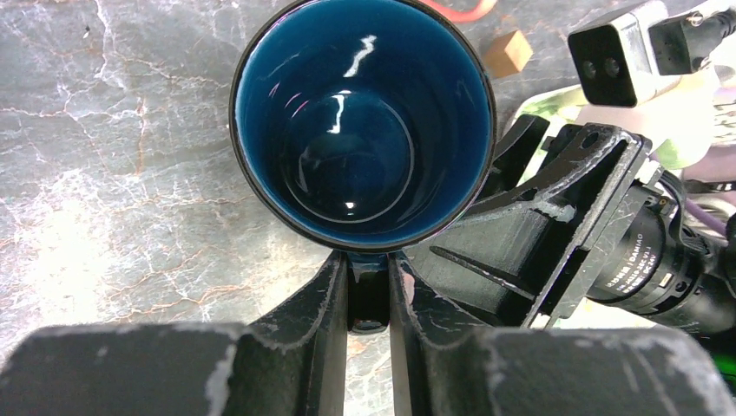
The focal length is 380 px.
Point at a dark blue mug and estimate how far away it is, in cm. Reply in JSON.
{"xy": [364, 106], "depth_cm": 15.8}
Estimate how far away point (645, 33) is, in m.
0.160
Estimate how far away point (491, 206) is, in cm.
16.1
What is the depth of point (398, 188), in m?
0.164
